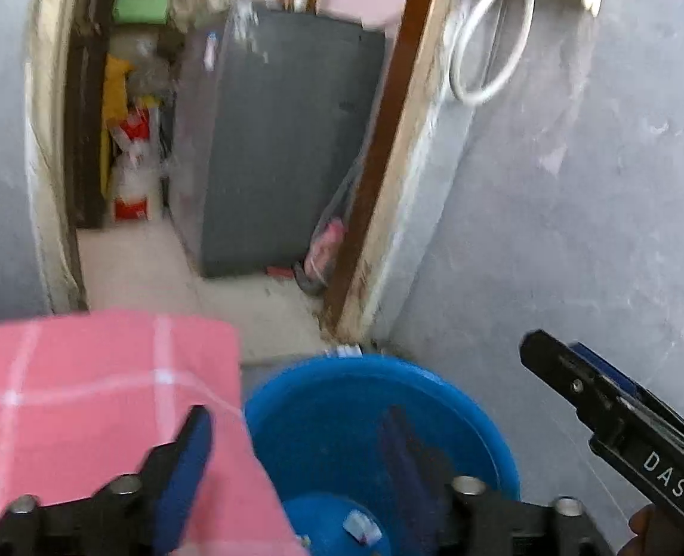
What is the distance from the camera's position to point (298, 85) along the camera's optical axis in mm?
910

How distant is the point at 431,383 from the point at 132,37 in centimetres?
158.3

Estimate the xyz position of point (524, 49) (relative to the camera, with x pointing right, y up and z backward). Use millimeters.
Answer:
(396, 486, -590)

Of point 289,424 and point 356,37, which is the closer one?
point 289,424

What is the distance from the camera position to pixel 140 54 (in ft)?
3.584

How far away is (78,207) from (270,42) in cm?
95.5

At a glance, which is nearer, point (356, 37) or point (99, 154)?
point (356, 37)

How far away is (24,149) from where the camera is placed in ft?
1.241

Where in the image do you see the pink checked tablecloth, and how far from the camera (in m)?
(53, 382), 0.165 m

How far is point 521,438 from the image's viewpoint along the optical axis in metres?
0.655

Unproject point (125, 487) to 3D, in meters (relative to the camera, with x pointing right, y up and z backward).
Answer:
(-0.049, -0.047, -0.063)

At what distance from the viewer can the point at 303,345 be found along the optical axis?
3.267ft

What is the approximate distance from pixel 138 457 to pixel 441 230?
0.831m

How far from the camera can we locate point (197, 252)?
1071mm

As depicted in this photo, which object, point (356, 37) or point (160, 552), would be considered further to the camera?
point (356, 37)

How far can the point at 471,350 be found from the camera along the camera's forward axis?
79.7 centimetres

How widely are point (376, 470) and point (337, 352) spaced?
553 mm

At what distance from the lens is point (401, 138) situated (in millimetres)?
759
